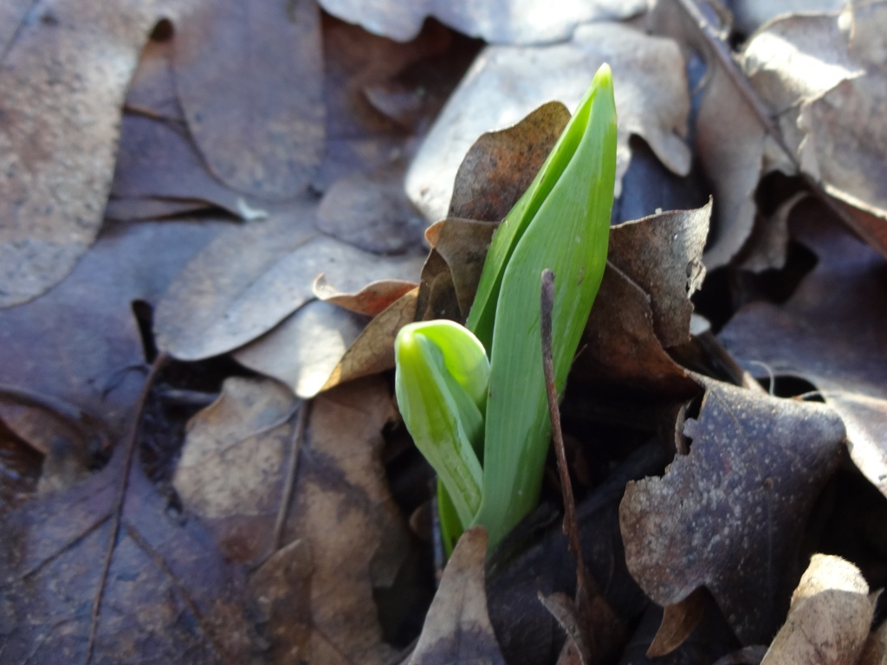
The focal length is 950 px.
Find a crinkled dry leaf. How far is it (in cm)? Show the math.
Location: (563, 81)
Opposite edges: (425, 140), (683, 68)
Apparent size = sqrt((683 - 425)^2 + (140 - 68)^2) = 268 px
True size: about 5.2 cm
Distance = focal length * true size / apparent size = 950 * 5.2 / 268 = 18.4 cm
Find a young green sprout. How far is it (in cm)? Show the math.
Location: (512, 338)
Opposite edges: (448, 547), (607, 68)
Apparent size = sqrt((607 - 448)^2 + (547 - 68)^2) = 505 px
True size: about 6.5 cm
Distance = focal length * true size / apparent size = 950 * 6.5 / 505 = 12.2 cm
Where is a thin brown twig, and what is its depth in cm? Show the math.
Location: (559, 435)
Opposite edges: (543, 270), (580, 600)
Apparent size = sqrt((580 - 543)^2 + (600 - 270)^2) = 332 px
True size: about 4.3 cm
Distance = focal length * true size / apparent size = 950 * 4.3 / 332 = 12.3 cm
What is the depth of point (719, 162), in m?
0.183
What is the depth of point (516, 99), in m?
0.181
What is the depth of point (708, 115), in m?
0.187
